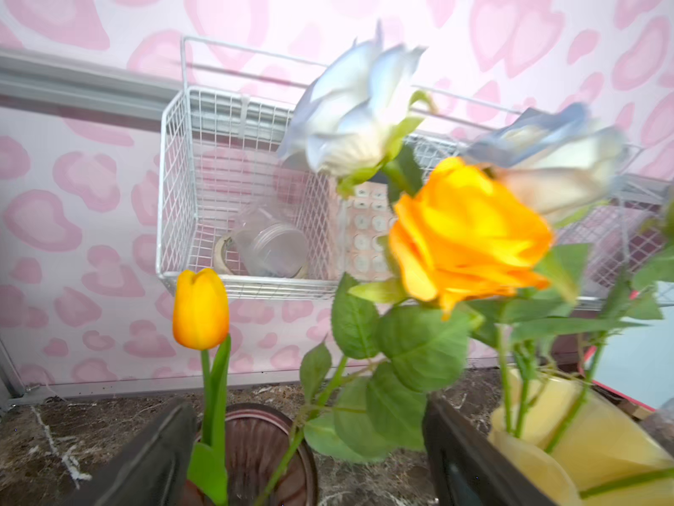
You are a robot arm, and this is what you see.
For 'the gripper does not have the yellow vase on its ___ side' to be accurate in the camera view, which word goes in the blank, left or right? Answer: Left
Of right or left, which half of the picture lacks the yellow vase? Answer: Left
